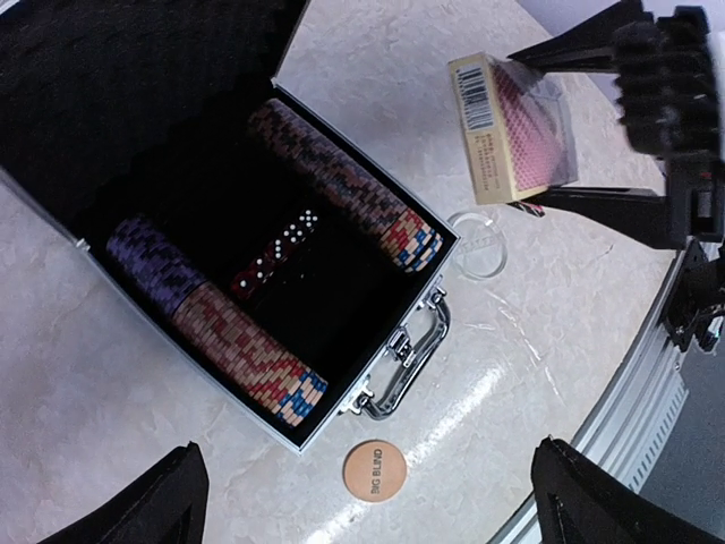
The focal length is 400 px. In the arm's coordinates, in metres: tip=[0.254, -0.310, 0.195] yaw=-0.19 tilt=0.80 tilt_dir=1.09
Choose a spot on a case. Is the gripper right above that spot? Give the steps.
Case: pixel (129, 96)
Going straight down, the gripper lands at: (299, 425)
Gap right in the image ≈ -0.110 m
Gap up in the image ≈ 0.165 m
Image right, in the arm's axes = (cos(yaw), sin(yaw)) = (cos(-0.19), sin(-0.19)) = (0.982, -0.189)
Image up, in the arm's axes = (-sin(yaw), cos(yaw)) = (0.189, 0.982)
Move = gap right · image right + gap up · image up = -0.110 · (0.982, -0.189) + 0.165 · (0.189, 0.982) = (-0.077, 0.183) m
Target = tip + move = (0.254, -0.310) + (-0.077, 0.183) = (0.177, -0.127) m
Distance to move = √((-0.077)² + 0.183²) = 0.199 m
Lined up (within 0.02 m)? 0.199 ≥ 0.02, so no
